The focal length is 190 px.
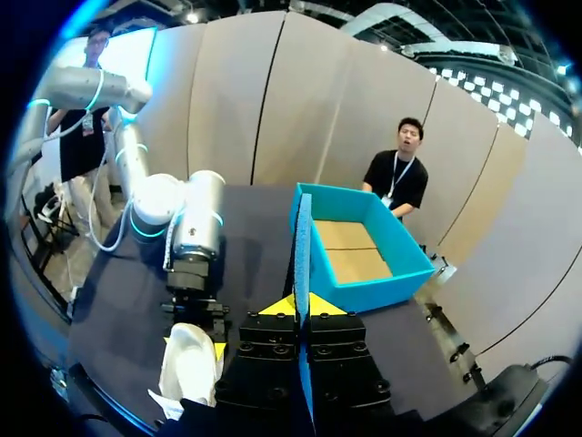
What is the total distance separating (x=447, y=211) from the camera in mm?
1666

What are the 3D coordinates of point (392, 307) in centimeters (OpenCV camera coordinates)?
(24.3, 22.9, 45.1)

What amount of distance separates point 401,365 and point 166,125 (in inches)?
87.41

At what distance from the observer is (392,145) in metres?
1.544

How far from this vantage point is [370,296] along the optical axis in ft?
1.209

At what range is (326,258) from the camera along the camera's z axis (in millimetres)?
355

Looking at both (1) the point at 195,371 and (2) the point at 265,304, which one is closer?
(1) the point at 195,371

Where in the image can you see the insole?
(302,247)

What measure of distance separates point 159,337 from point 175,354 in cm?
11.0

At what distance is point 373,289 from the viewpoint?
0.347 meters

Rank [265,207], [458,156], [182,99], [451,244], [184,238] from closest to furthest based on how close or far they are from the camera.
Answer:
1. [184,238]
2. [265,207]
3. [182,99]
4. [458,156]
5. [451,244]

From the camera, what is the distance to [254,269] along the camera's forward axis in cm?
46.5

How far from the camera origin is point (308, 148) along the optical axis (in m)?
1.619

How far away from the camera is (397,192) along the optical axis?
1.290 m

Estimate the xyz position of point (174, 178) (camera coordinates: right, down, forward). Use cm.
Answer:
(-26.9, -9.3, 32.4)

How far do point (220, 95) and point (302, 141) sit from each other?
82.4cm

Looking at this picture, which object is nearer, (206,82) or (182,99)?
(206,82)

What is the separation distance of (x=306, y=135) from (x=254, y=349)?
166.7cm
